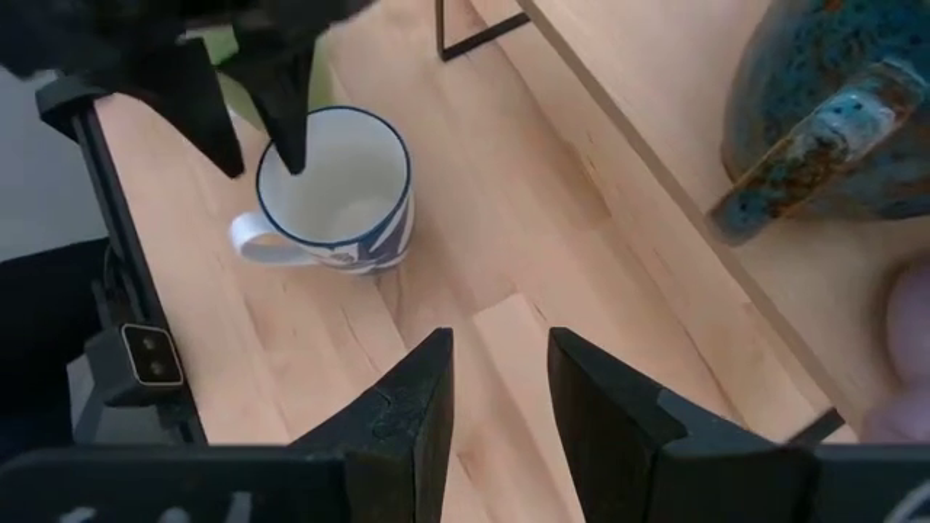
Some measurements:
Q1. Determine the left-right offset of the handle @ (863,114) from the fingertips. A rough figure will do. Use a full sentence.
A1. The side offset from the fingertips to the handle @ (863,114) works out to 8cm to the right.

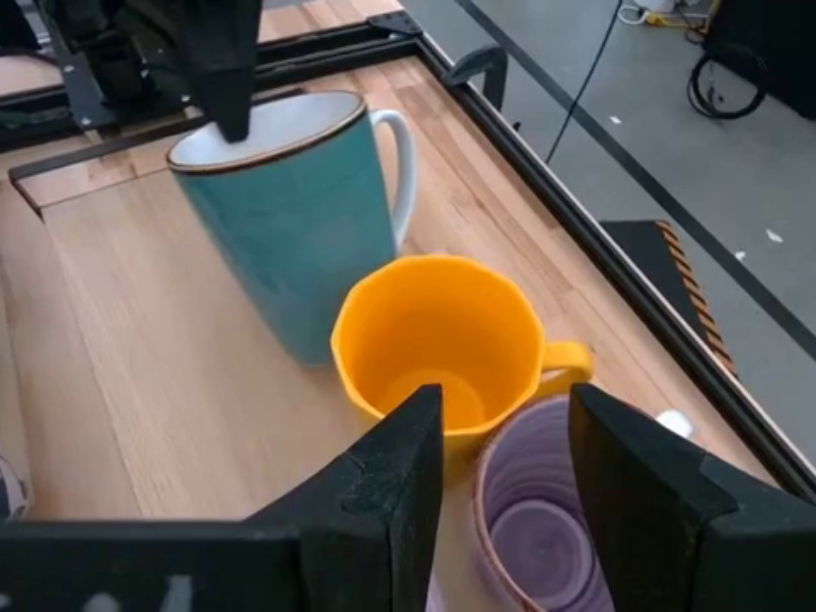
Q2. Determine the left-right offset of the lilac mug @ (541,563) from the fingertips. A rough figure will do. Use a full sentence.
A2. The side offset from the fingertips to the lilac mug @ (541,563) works out to 3cm to the right.

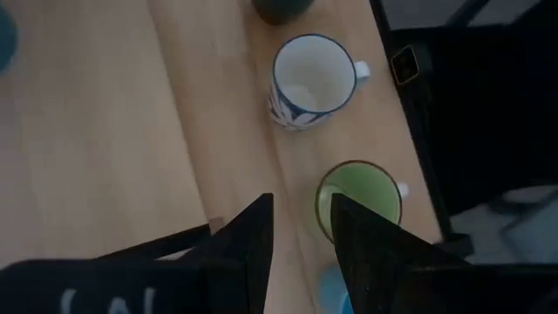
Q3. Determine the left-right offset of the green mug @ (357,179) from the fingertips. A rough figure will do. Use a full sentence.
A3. The side offset from the fingertips to the green mug @ (357,179) works out to 7cm to the right.

